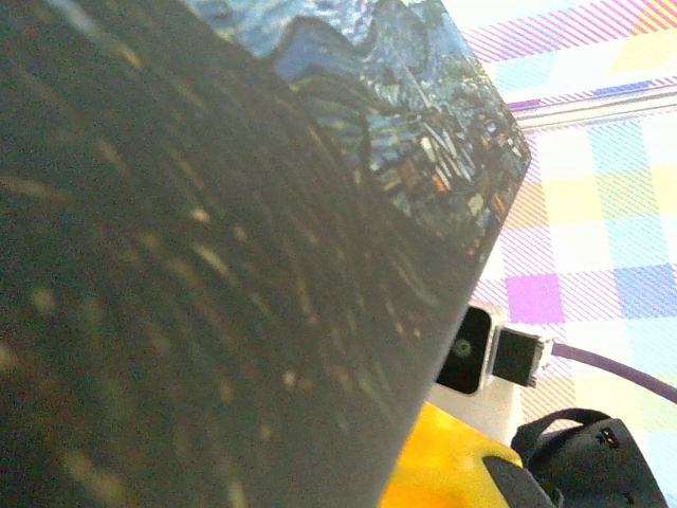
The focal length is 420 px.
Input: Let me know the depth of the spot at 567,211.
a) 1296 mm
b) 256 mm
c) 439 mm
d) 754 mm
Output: d
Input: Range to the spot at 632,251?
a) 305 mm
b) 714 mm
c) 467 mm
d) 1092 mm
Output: b
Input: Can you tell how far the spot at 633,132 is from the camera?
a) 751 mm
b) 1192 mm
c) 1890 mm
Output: a
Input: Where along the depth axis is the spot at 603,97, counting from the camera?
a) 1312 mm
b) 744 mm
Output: b
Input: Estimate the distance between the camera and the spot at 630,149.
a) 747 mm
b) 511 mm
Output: a
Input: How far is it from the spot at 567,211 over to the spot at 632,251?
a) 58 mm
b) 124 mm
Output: b
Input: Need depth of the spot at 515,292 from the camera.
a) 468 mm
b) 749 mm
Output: b
